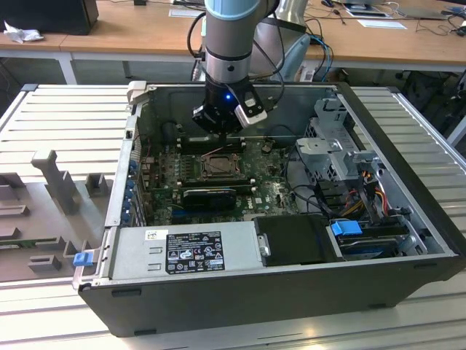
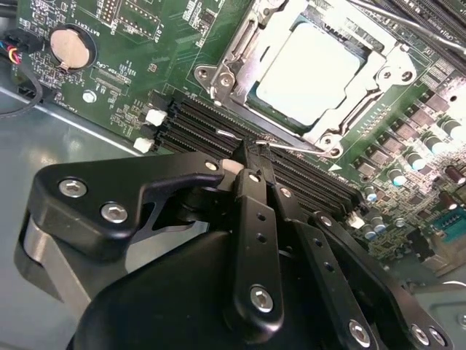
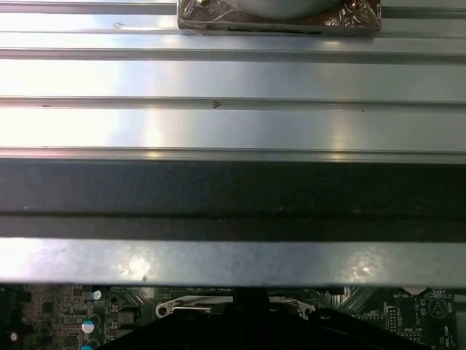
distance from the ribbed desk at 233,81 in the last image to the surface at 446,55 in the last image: 17.4 cm
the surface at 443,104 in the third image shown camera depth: 23.0 cm
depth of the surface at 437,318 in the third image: 18.5 cm
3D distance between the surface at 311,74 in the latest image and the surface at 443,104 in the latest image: 10.9 cm
